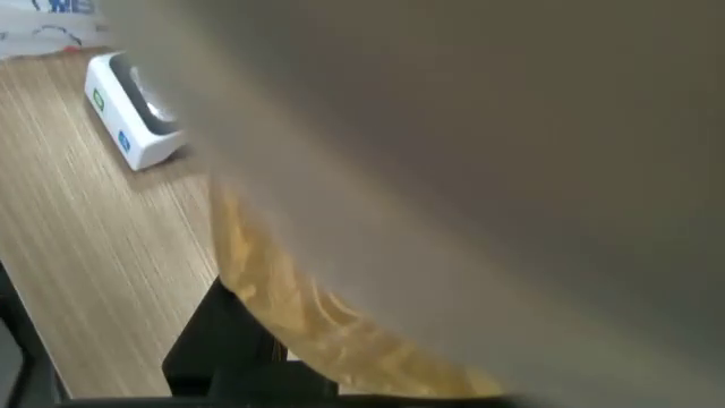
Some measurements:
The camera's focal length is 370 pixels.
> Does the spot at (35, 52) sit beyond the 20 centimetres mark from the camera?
Yes.
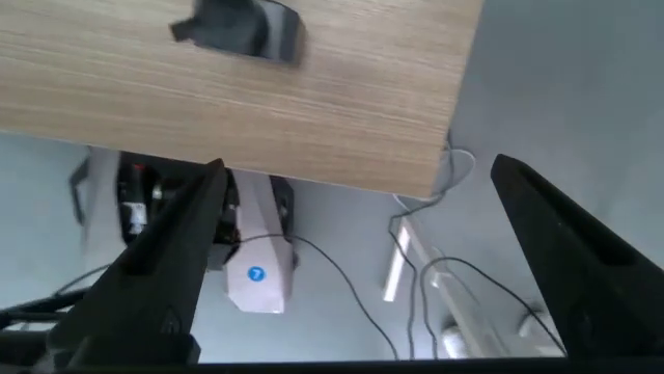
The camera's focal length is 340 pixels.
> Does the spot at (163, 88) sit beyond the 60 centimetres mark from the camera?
No.
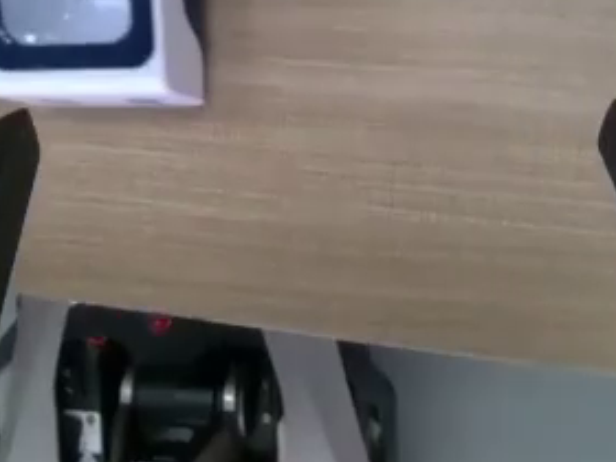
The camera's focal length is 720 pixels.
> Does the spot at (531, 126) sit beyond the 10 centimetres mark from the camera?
Yes.
